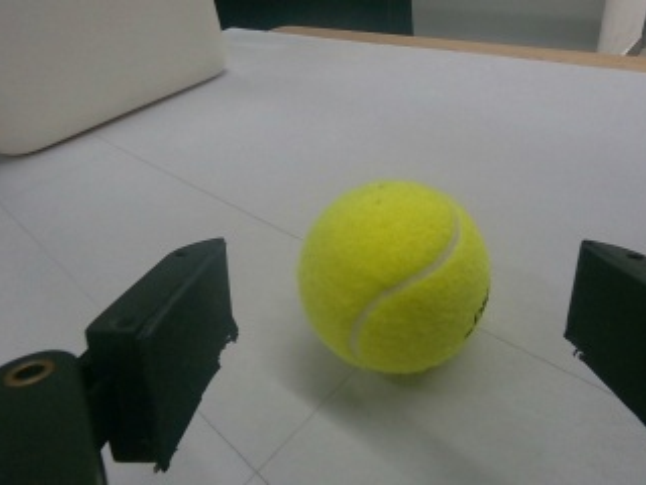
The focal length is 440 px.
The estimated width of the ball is 2.4 inches.
